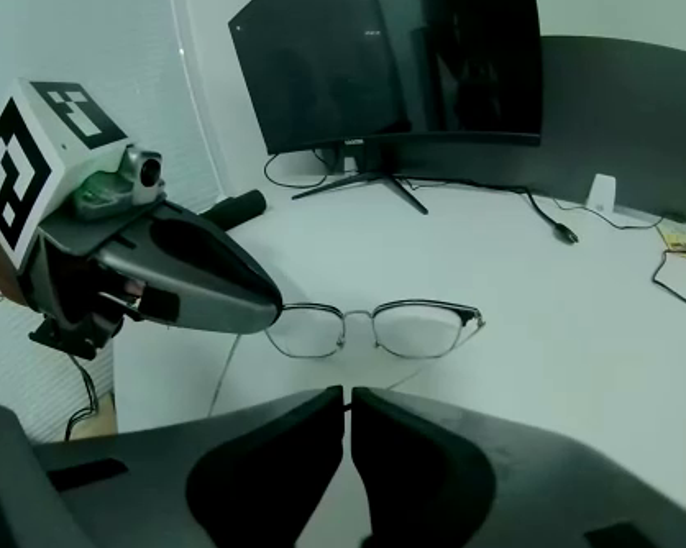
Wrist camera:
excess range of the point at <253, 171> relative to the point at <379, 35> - 513 mm
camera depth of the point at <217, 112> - 666 mm
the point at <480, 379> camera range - 144 mm
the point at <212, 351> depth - 216 mm
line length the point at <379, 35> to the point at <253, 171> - 632 mm
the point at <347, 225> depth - 388 mm
